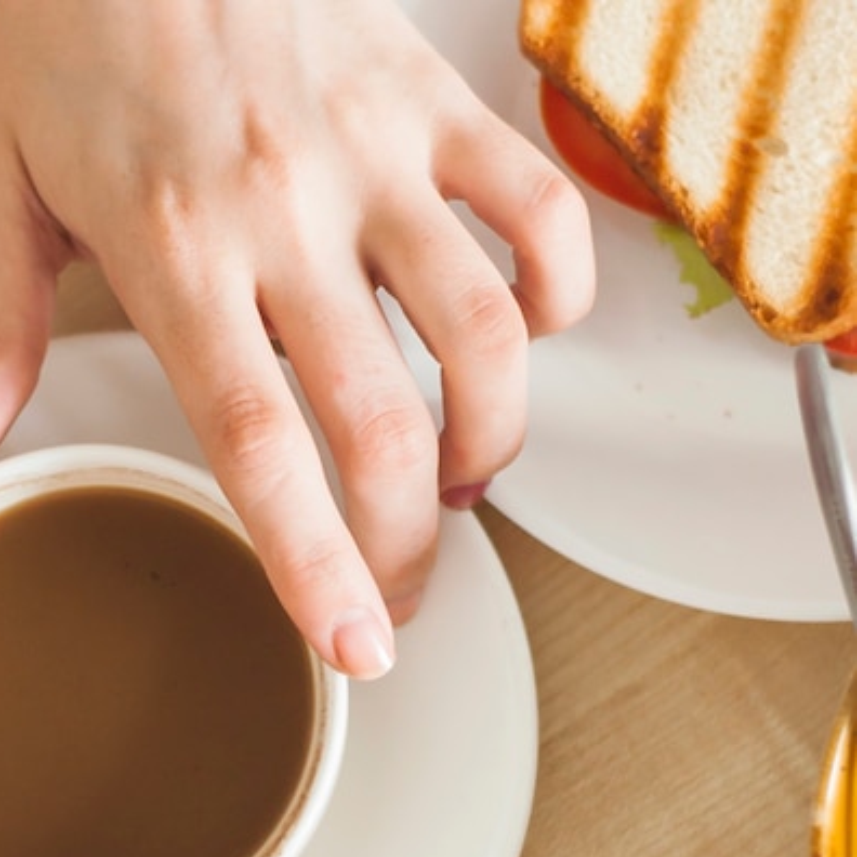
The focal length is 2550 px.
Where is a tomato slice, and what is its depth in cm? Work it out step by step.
Pixel: (594, 154)
Edge pixels: (542, 81), (661, 219)
Apparent size = sqrt((661 - 542)**2 + (219 - 81)**2) = 182 px
Real size ~ 3.5 cm
Distance = focal length * real size / apparent size = 2550 * 3.5 / 182 = 49.0 cm
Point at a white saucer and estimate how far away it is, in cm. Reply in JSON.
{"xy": [368, 840], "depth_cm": 44.7}
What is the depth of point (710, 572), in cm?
44.4
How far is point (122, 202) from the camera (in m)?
0.434
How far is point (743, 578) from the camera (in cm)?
44.3
